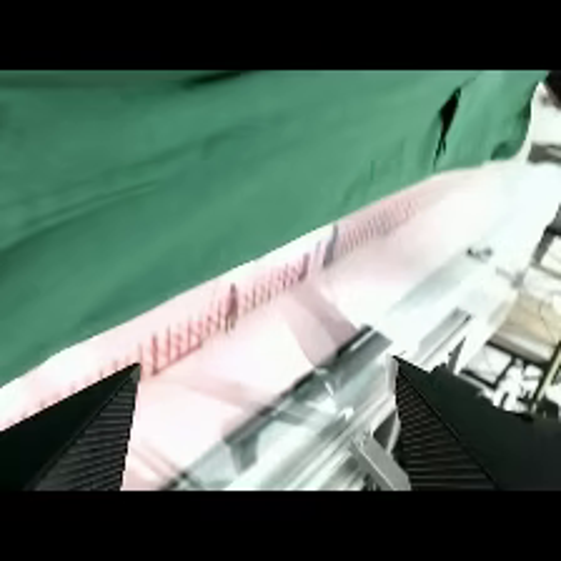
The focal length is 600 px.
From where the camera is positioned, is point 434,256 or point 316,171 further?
point 434,256

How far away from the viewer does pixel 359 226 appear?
0.550 metres

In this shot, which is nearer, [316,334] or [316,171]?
[316,171]

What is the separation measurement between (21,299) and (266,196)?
0.145m

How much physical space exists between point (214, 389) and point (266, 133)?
8.79 inches

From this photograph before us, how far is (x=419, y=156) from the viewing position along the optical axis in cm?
44.5

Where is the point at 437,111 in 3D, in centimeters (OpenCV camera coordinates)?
(12.7, -13.0, 43.6)

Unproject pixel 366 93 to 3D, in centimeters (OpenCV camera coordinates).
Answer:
(6.2, -11.7, 35.6)

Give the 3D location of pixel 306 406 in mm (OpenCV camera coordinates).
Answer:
(45, 116, 597)

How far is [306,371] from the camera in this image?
1.929ft

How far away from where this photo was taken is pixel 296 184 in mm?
349

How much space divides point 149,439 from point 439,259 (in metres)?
0.478

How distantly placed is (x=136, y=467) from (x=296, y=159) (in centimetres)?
24.5

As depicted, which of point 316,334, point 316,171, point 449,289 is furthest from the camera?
point 449,289

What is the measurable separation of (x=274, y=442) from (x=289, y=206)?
28.7 cm

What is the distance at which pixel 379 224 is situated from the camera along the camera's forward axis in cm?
58.3

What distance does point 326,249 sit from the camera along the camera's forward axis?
0.516m

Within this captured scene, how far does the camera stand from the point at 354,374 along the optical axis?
65.3 centimetres

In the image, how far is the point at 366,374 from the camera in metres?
0.681

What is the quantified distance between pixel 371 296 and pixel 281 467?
20.0 cm

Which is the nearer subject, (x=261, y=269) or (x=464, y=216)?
(x=261, y=269)

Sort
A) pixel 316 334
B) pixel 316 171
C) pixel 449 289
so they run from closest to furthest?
pixel 316 171 → pixel 316 334 → pixel 449 289

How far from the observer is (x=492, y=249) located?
2.962 feet
